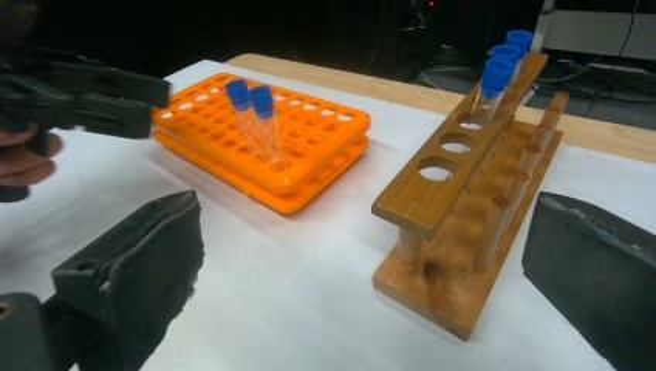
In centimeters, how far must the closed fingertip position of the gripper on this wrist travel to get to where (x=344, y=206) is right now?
18.9

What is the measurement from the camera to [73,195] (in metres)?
0.357

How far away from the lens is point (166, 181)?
35.8cm

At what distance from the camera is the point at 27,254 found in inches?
11.78

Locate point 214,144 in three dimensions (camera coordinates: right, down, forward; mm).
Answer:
(-105, -38, 313)

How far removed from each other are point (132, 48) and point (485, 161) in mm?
1159

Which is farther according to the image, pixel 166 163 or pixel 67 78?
pixel 166 163

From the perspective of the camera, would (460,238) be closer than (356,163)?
Yes

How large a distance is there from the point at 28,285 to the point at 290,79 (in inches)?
15.66

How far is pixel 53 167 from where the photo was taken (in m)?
0.277

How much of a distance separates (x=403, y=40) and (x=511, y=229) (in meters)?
1.673

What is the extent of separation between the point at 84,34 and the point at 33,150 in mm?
912

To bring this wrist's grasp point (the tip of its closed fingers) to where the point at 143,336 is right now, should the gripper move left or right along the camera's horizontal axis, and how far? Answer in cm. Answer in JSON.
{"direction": "left", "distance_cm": 4.5}

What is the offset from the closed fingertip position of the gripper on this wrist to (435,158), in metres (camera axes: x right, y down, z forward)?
(0.057, -0.023, 0.091)

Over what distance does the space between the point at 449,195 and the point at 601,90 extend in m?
1.894

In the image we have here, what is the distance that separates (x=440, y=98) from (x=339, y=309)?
13.81 inches

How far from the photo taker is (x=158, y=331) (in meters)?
0.071

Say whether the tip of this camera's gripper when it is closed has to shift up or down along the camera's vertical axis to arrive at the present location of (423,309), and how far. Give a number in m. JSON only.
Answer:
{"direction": "down", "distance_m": 0.072}

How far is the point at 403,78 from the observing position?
5.813 ft

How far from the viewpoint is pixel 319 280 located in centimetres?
24.5

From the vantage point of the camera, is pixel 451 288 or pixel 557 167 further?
pixel 557 167

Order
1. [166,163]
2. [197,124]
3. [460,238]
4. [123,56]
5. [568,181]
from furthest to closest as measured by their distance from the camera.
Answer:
[123,56], [166,163], [197,124], [568,181], [460,238]

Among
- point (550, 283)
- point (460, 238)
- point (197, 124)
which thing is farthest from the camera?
point (197, 124)

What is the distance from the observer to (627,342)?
6.4 centimetres

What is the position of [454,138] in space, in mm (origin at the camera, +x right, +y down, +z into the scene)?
(84, -31, 222)

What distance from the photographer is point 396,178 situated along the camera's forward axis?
192mm

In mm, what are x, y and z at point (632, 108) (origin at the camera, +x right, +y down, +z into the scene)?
(1300, -324, 1425)
